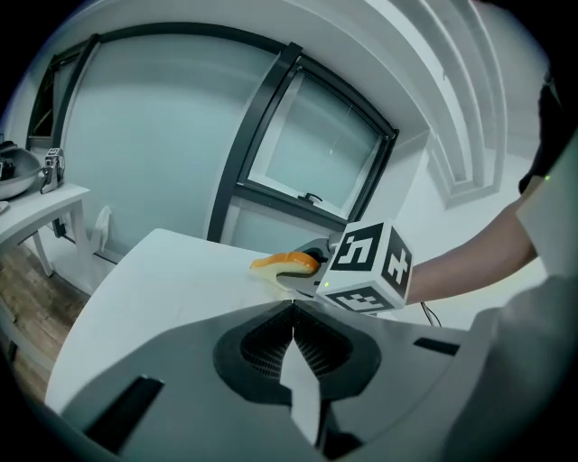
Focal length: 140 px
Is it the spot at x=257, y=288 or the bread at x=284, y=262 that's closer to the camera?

the bread at x=284, y=262

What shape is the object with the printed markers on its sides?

It is shaped like a cube.

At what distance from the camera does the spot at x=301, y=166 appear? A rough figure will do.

~0.78 meters

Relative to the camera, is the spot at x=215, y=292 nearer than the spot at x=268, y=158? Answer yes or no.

yes

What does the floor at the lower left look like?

Brown wood grain

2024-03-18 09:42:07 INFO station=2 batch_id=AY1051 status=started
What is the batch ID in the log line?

The batch ID is AY1051.

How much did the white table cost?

Can't tell from the photo.

